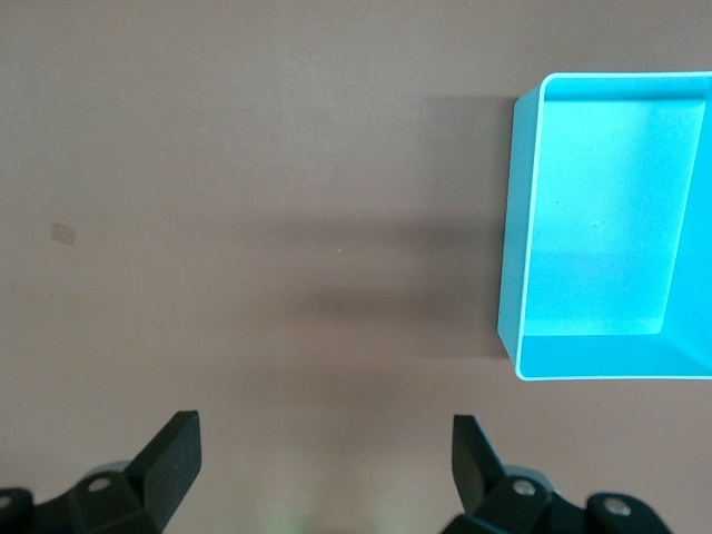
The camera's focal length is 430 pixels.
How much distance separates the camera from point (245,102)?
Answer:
0.505 meters.
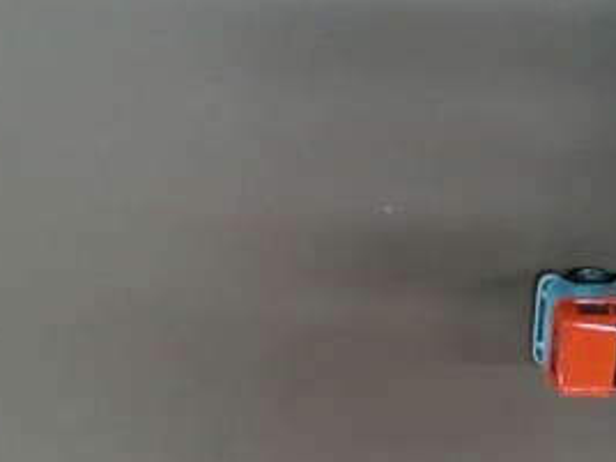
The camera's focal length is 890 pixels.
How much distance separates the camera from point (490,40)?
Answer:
0.409 meters.
